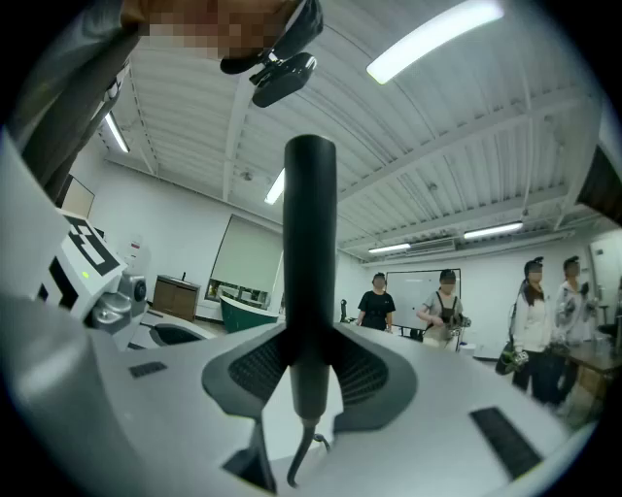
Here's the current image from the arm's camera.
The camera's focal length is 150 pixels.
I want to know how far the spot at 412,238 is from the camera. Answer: About 3.301 m from the camera.
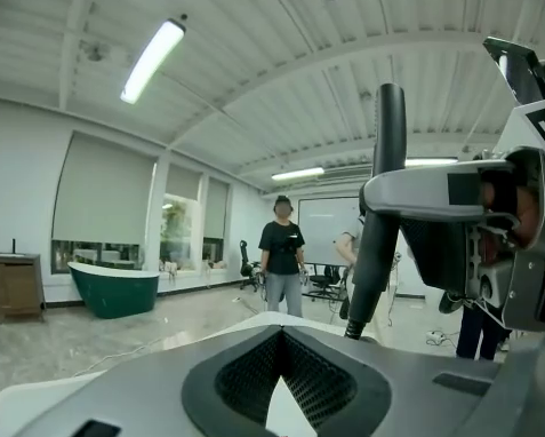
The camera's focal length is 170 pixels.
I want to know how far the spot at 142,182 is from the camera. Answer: About 2.601 m from the camera.
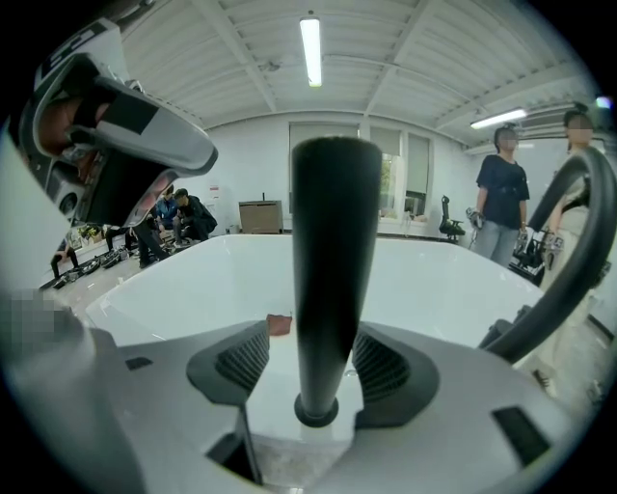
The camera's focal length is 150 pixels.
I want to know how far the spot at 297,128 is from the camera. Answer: About 2.583 m from the camera.
